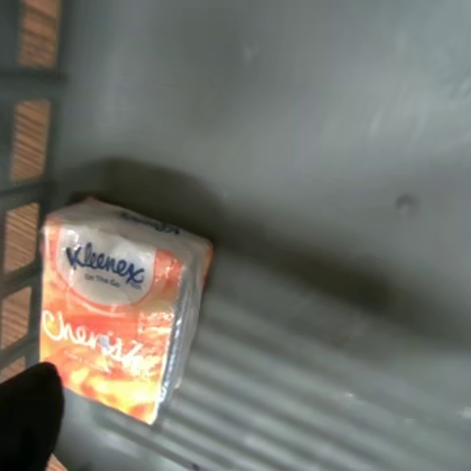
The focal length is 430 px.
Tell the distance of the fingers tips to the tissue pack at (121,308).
6.8 cm

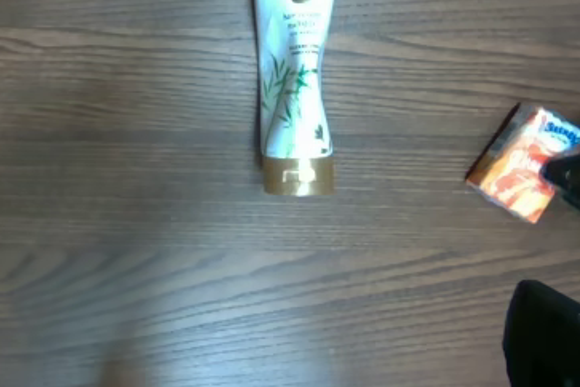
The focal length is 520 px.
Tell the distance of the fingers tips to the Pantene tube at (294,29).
26.8 cm

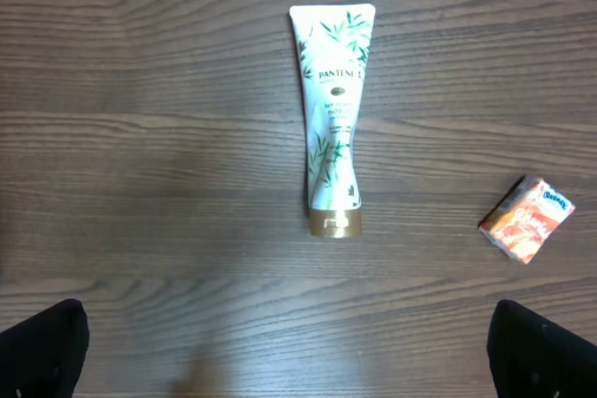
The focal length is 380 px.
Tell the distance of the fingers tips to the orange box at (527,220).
35.5 cm

